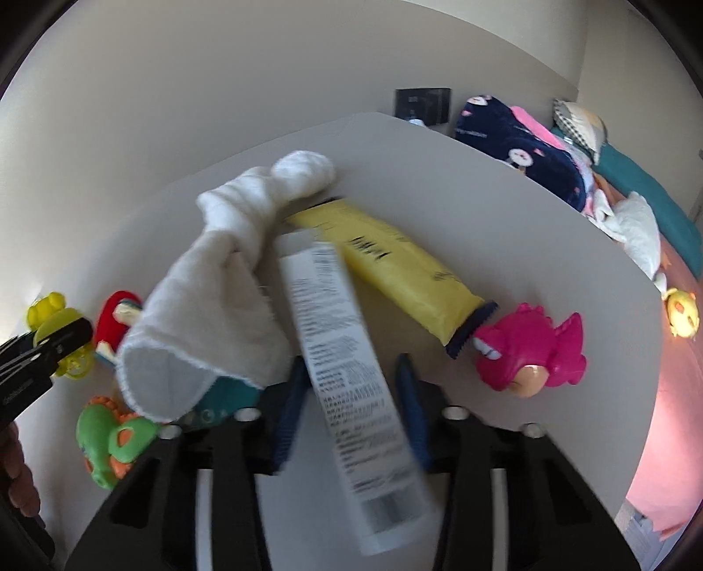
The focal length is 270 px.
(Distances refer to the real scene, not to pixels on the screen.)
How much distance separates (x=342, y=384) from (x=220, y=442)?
5.1 centimetres

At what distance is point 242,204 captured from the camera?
140 mm

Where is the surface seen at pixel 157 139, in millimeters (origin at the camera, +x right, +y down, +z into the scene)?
(-214, -172, 198)

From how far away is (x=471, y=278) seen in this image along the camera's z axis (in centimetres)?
16.1

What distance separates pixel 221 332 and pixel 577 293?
0.230 m

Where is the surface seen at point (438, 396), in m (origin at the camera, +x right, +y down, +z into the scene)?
(0.031, 0.036, 0.088)

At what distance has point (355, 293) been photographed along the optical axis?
0.153 m

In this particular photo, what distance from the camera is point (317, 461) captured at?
0.336 ft

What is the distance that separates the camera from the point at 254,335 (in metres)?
0.110

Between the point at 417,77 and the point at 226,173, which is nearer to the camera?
the point at 226,173

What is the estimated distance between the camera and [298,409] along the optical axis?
92 millimetres

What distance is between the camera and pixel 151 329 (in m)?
0.070

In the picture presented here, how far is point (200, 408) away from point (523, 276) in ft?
0.704

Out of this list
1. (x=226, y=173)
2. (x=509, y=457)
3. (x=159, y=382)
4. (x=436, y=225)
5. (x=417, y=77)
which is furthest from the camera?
(x=417, y=77)

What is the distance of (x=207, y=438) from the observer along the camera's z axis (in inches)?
2.62

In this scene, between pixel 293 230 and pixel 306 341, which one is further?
pixel 293 230

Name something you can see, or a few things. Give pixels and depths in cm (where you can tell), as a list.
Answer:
- bed (671,410)
- long white box (346,377): 9.9 cm
- green-orange toy (114,439)
- white knotted cloth (215,299): 9.6 cm
- yellow tube (387,272): 13.9 cm
- pink dinosaur toy (532,351): 9.2 cm

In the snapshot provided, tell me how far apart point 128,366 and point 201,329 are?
1.27 inches
